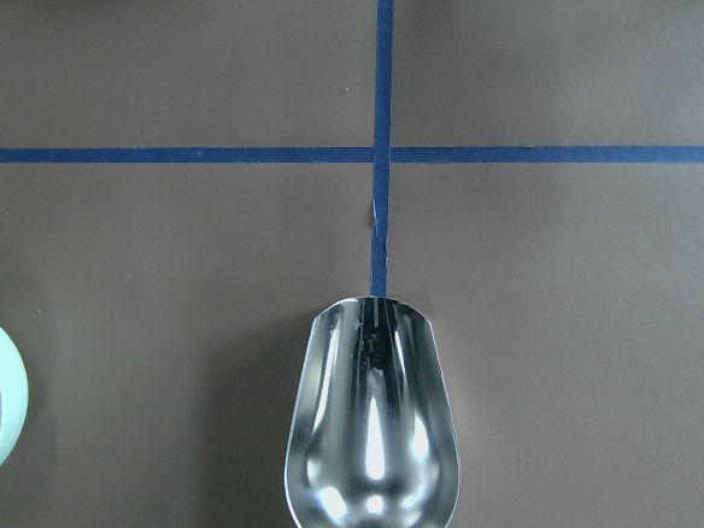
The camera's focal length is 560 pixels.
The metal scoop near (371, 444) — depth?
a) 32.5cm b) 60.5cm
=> a
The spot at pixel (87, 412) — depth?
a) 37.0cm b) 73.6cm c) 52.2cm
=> a
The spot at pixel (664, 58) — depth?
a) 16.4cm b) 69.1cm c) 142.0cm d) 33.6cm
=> d
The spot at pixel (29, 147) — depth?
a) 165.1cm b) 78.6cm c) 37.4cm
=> c
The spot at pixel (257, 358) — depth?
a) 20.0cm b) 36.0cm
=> b
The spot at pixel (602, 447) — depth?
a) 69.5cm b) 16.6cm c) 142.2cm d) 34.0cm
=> d
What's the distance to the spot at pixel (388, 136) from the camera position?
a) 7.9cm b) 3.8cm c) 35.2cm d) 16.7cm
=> c
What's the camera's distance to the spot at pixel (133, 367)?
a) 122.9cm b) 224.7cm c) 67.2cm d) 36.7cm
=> d
